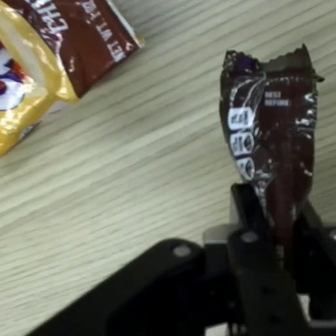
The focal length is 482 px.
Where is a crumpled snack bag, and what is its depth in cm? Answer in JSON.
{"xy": [18, 31], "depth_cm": 20.8}
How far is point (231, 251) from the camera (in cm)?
12.3
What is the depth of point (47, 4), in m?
0.21
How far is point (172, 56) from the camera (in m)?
0.24
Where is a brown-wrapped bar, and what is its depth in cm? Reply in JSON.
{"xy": [280, 129], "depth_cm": 13.7}
